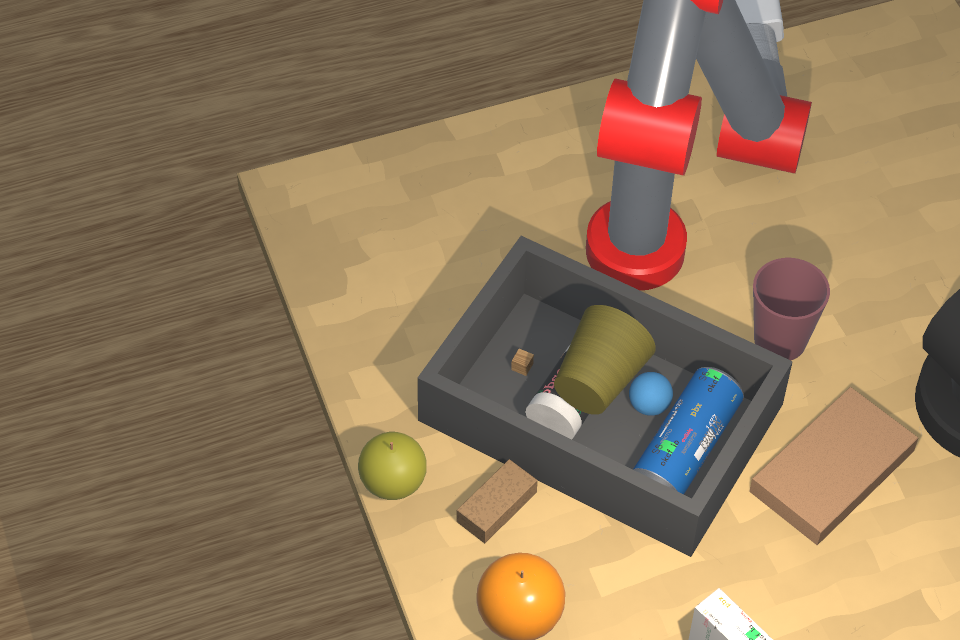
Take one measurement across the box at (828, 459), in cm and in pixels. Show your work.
Actual size ~ 8.8 cm
Edges: (802, 432), (865, 497)
Size in pixels = sqrt((865 - 802)**2 + (497 - 432)**2) = 91 px
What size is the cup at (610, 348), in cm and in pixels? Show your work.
Actual size ~ 10.1 cm
Edges: (580, 410), (627, 315)
Size in pixels = sqrt((627 - 580)**2 + (410 - 315)**2) = 106 px
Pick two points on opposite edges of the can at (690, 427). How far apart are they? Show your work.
Actual size ~ 5.2 cm
Edges: (668, 414), (715, 443)
Size in pixels = sqrt((715 - 668)**2 + (443 - 414)**2) = 55 px
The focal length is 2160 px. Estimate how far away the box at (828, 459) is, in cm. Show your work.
Distance from the camera = focal length * actual size / size in pixels = 2160 * 8.8 / 91 = 208.9 cm
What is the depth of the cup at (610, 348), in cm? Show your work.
Distance from the camera = focal length * actual size / size in pixels = 2160 * 10.1 / 106 = 205.8 cm
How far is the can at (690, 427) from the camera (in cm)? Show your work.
Distance from the camera = focal length * actual size / size in pixels = 2160 * 5.2 / 55 = 204.2 cm
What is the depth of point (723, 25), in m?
2.081
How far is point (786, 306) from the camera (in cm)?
217.3
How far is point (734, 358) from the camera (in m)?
2.093
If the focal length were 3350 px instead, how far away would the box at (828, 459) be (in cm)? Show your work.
Distance from the camera = focal length * actual size / size in pixels = 3350 * 8.8 / 91 = 324.0 cm
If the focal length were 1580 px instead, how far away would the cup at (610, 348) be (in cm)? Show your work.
Distance from the camera = focal length * actual size / size in pixels = 1580 * 10.1 / 106 = 150.5 cm
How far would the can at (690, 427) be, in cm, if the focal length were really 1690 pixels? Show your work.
Distance from the camera = focal length * actual size / size in pixels = 1690 * 5.2 / 55 = 159.8 cm
